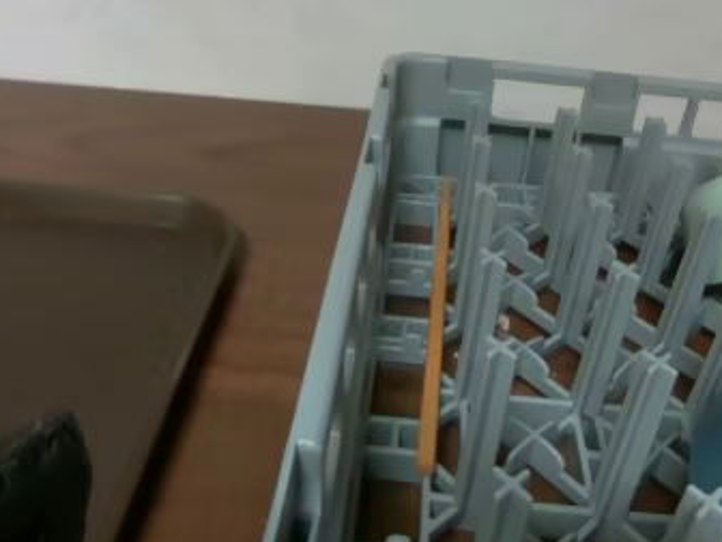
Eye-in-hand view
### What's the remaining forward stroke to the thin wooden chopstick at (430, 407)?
Roughly 162 millimeters ahead of the tips.

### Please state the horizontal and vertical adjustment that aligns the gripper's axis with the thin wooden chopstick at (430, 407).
In gripper coordinates, pointing the fingers straight at the thin wooden chopstick at (430, 407) calls for a shift of 5 millimeters right and 126 millimeters down.

